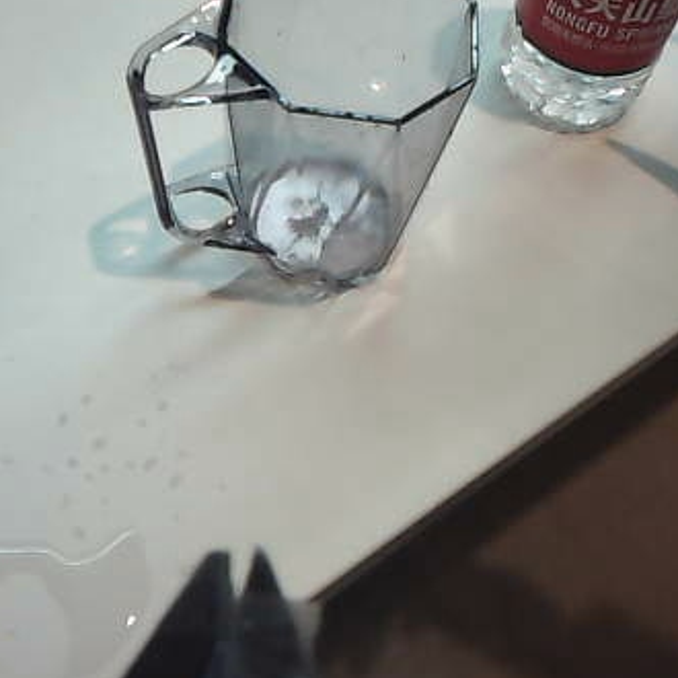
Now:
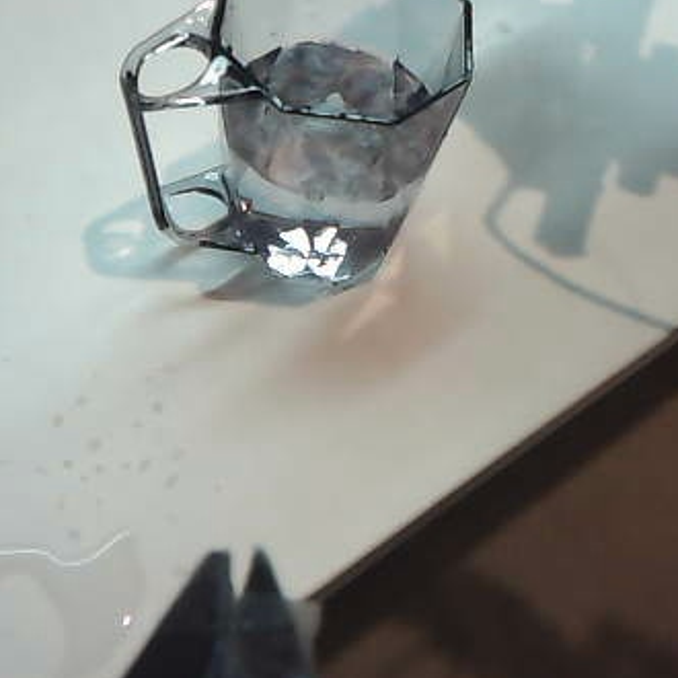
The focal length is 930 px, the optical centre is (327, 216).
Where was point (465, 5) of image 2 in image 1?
[470, 3]
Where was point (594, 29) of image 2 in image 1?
hidden
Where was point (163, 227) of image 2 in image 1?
[168, 226]
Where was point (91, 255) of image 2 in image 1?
[96, 255]
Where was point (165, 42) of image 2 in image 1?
[171, 40]
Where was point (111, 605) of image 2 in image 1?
[116, 603]
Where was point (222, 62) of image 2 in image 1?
[229, 61]
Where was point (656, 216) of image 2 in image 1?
[661, 216]
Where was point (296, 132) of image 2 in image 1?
[301, 131]
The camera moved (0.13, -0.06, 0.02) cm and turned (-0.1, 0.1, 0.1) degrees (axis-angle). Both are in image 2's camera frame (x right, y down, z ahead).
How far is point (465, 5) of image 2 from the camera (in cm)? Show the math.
Same point in image 1: (470, 3)
Lens distortion: small
Corrected for the turn = (470, 3) rotated by (0.1, -0.1, -0.1) degrees = (468, 1)
Shift in y = 1 - 5 = -4 px, too small to triangulate
Depth by eye ≈ 29.2 cm
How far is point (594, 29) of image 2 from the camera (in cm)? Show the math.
Same point in image 1: hidden, so can't triangulate
Depth by eye ≈ 44.4 cm
